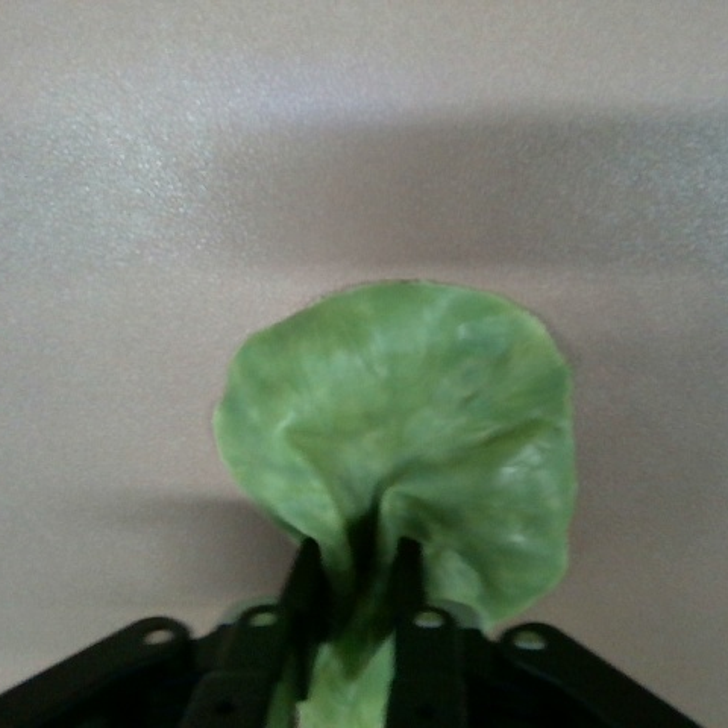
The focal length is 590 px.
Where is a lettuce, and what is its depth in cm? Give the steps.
Location: (398, 410)
Edges: (287, 531), (573, 444)
Span in pixels = sqrt((573 - 287)^2 + (531 - 444)^2) = 299 px
True span ≈ 7.1 cm
Depth = focal length * true span / span in pixels = 590 * 7.1 / 299 = 14.0 cm
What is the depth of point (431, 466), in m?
0.139
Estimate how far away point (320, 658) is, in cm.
13.7
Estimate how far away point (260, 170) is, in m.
0.119
